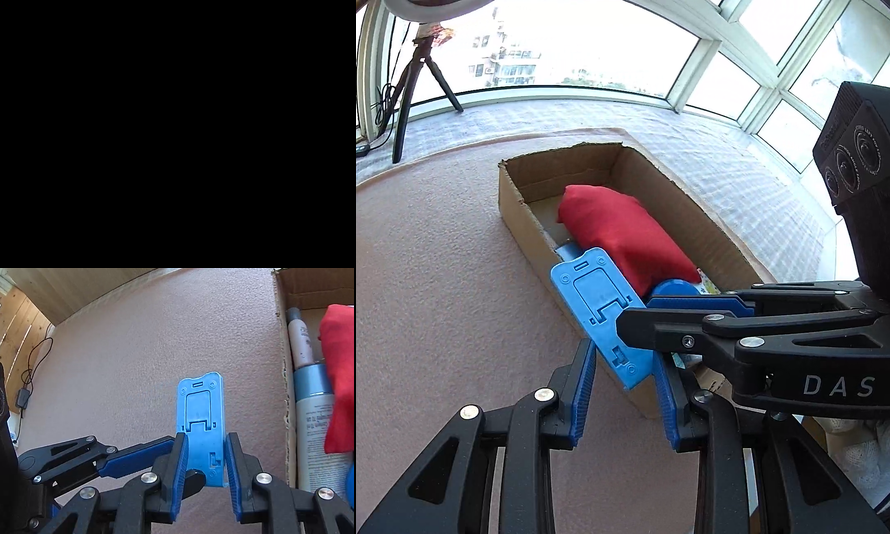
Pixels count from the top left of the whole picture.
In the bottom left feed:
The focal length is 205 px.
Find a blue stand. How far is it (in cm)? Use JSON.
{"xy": [201, 408], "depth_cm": 13.5}
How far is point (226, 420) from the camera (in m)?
0.21
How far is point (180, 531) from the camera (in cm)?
17.8
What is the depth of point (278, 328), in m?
0.22
